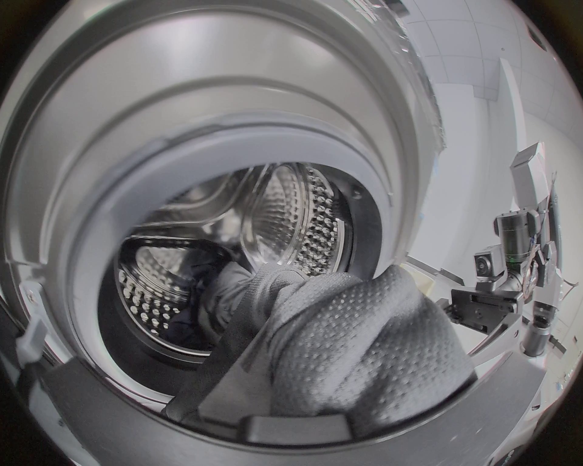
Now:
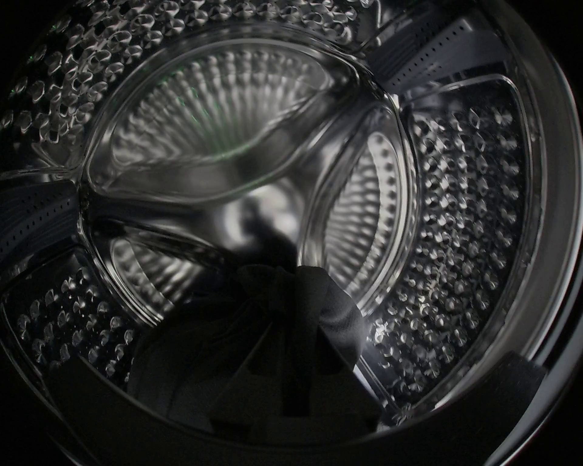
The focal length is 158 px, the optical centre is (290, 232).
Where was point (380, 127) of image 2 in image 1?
[281, 163]
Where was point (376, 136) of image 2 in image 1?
[278, 169]
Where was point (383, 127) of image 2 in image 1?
[284, 162]
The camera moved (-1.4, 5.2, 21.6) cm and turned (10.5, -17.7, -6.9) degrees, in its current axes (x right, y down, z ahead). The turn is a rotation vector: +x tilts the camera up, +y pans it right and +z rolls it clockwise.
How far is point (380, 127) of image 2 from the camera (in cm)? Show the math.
Match in image 1: (281, 163)
Lens distortion: too large to triangulate
Estimated depth ≈ 18.2 cm
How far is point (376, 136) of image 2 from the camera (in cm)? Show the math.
Match in image 1: (278, 169)
Lens distortion: too large to triangulate
Estimated depth ≈ 18.6 cm
